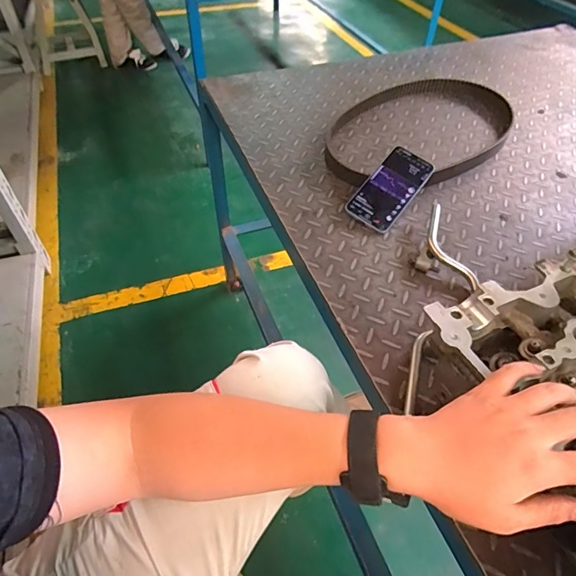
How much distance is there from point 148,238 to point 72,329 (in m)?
0.417

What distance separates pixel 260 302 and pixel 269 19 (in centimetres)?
196.9

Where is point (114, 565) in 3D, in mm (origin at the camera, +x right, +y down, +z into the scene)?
(-155, 248, 384)

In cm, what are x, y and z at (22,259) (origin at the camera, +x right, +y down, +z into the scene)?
(-78.1, -8.3, 126.7)

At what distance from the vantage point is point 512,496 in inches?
11.43

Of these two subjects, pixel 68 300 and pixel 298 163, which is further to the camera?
pixel 68 300

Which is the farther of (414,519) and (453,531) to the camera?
(414,519)

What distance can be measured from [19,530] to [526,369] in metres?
0.379

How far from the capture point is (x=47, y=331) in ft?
4.104

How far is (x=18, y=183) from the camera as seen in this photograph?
55.73 inches

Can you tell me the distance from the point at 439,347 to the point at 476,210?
1.216 ft

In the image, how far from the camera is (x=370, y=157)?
75.4 cm

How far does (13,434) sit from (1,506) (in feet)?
0.142

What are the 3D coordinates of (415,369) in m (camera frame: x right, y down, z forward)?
(0.146, 0.093, 0.491)

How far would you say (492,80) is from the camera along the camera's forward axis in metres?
0.933

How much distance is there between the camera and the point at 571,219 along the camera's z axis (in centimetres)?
66.9

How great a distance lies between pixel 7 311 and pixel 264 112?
88.6 centimetres

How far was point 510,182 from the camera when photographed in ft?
2.387

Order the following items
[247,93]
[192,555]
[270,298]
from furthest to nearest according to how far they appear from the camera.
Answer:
[270,298] > [247,93] > [192,555]

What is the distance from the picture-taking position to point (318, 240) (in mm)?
635

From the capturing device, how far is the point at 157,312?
135.0cm

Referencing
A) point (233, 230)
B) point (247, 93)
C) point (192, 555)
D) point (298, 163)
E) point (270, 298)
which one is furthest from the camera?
point (270, 298)

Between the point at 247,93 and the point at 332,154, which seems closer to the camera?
the point at 332,154
